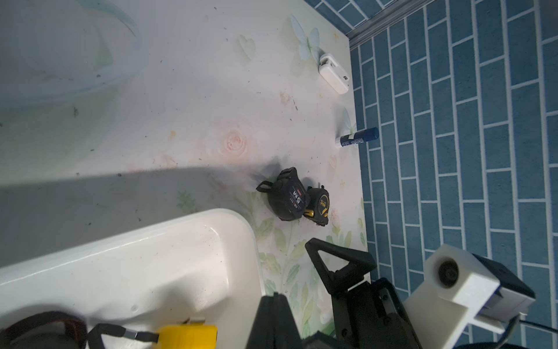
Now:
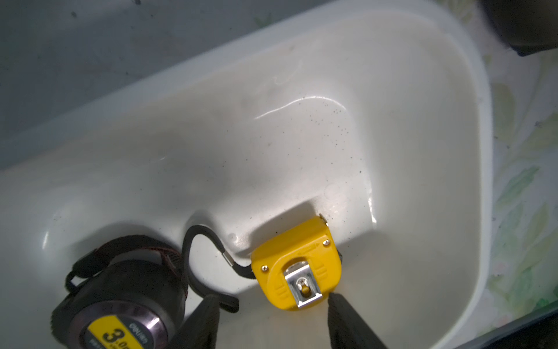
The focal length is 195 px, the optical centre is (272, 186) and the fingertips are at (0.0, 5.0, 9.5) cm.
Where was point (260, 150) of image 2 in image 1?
[167, 248]
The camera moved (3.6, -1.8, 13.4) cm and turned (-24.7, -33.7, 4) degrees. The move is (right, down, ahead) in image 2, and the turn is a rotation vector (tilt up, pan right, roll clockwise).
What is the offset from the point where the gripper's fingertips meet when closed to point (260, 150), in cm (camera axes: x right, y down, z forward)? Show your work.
In image 1: (167, 248)
Lens distortion: small
Corrected for the turn = (167, 248) rotated by (24.7, 33.7, -4) degrees = (294, 160)
Disparity in x = 294 - 260 = 34 px
Pixels from centre = 294 - 272 = 22 px
Depth = (focal length · move right - pixels from centre · move ahead) / disparity = (195 · 3.6 - 22 · 13.4) / 34 = (702 - 294.8) / 34 = 407.2 / 34 = 12.0 cm
Right of the camera = (x - centre x) · depth / focal length = (260 - 272) · 12.0 / 195 = -0.7 cm
Down from the camera = (y - centre y) · depth / focal length = (150 - 186) · 12.0 / 195 = -2.2 cm
From the fingertips = (right, down, depth) - fingertips = (-0.7, -2.2, 12.0) - (0.0, 5.0, 9.5) = (-0.7, -7.2, 2.5) cm
Between the fingers? no
